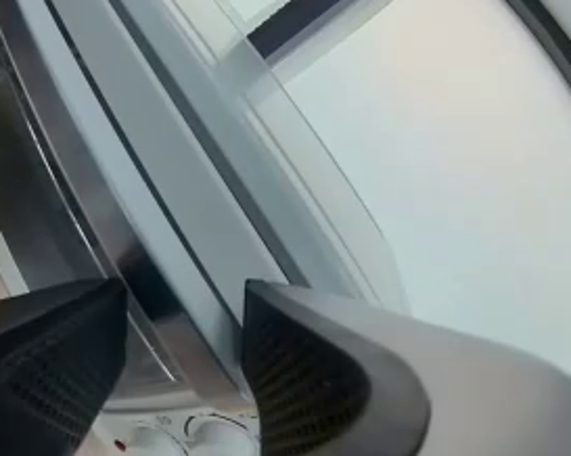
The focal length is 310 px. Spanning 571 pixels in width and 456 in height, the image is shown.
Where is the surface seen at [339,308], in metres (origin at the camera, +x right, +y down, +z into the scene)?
(0.014, 0.020, 0.084)

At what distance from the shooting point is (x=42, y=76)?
0.252 feet

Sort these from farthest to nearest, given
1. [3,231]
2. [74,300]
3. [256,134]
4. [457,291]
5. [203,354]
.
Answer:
[457,291], [3,231], [256,134], [203,354], [74,300]

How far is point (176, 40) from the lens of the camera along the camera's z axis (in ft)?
0.385

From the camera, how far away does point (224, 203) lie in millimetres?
121

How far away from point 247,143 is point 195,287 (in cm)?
6.1

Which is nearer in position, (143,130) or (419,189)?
(143,130)

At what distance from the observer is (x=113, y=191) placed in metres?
0.090

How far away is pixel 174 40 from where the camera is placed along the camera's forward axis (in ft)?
0.384

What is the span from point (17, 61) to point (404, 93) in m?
1.031

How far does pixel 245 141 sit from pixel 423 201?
37.78 inches

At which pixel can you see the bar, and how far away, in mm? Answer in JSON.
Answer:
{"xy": [88, 120], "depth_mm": 86}

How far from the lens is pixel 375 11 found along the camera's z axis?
874 millimetres

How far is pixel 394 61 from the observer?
0.913 meters

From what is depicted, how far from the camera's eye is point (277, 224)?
0.450 feet

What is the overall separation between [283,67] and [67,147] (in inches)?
40.29

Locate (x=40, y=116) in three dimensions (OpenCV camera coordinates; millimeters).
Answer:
(-84, -35, 83)

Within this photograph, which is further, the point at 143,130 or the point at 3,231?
the point at 3,231
